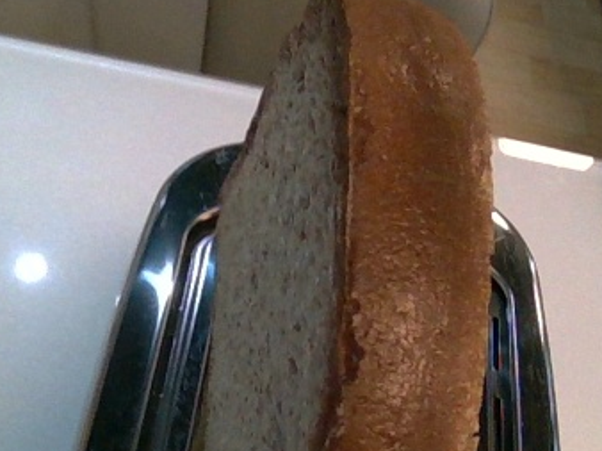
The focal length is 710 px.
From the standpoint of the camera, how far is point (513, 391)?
0.795 feet

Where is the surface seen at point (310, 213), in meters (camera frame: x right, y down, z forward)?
(0.001, -0.001, 0.091)

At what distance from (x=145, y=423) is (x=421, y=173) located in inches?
6.08

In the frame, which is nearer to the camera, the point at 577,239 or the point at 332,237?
the point at 332,237

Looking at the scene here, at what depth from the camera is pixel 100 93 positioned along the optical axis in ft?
1.786

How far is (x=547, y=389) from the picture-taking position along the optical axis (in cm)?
24.7

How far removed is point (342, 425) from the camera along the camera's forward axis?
70 mm

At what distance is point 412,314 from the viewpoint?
0.244 ft

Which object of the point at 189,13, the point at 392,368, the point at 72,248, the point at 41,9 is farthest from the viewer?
the point at 189,13

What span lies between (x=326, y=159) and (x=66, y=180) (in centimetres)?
43.5

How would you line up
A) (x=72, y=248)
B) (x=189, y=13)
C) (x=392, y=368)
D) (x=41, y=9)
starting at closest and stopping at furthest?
1. (x=392, y=368)
2. (x=72, y=248)
3. (x=41, y=9)
4. (x=189, y=13)

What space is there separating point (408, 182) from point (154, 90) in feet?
1.650

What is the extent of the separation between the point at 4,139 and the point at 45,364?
0.584 ft

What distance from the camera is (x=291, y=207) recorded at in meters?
0.104

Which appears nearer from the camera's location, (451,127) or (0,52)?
(451,127)

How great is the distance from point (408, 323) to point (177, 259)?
0.178 meters

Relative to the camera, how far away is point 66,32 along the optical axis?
2.238 ft

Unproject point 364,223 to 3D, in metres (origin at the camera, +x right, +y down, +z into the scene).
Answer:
(0.007, 0.000, 0.077)

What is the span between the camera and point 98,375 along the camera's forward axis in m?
0.215

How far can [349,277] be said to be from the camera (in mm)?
74

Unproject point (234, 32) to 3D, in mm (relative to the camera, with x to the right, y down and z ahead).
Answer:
(-70, -198, 762)

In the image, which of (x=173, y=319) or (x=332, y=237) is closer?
(x=332, y=237)

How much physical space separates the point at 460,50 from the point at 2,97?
1.622 ft
